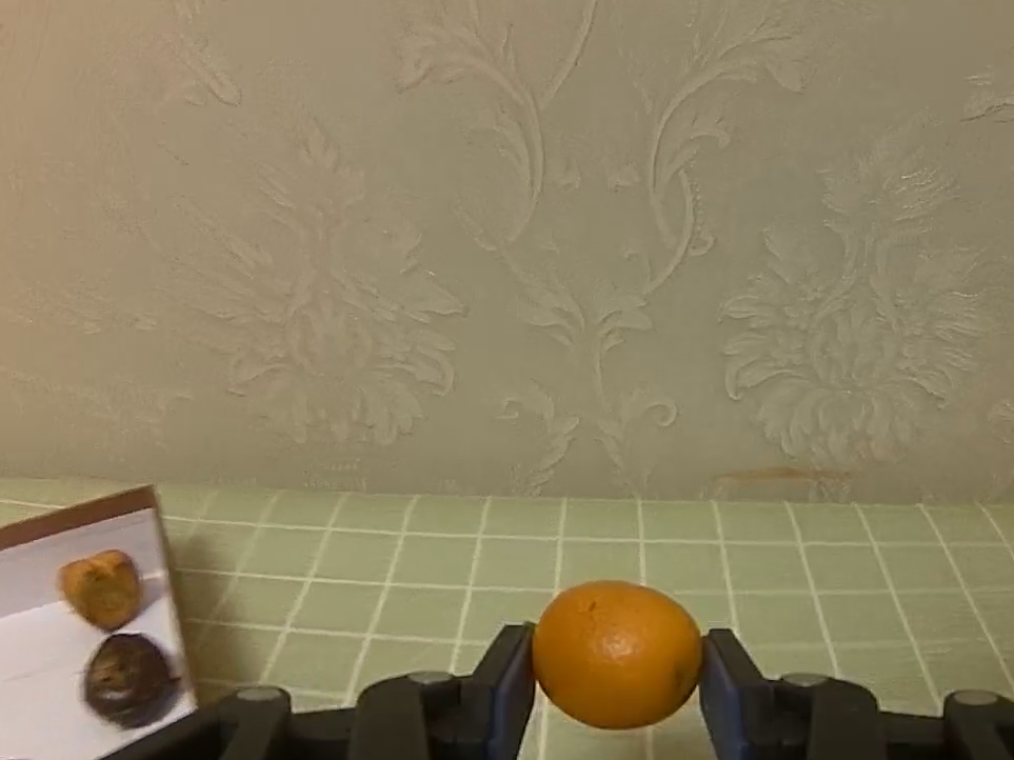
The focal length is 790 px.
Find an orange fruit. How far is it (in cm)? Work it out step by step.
Location: (614, 645)
Edges: (616, 581), (616, 728)
Size in pixels = 728 − 581 = 147 px
True size ≈ 2.8 cm
Depth = focal length × true size / size in pixels = 790 × 2.8 / 147 = 15.0 cm
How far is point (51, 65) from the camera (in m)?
0.29
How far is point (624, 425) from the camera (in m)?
0.41
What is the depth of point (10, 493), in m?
0.37
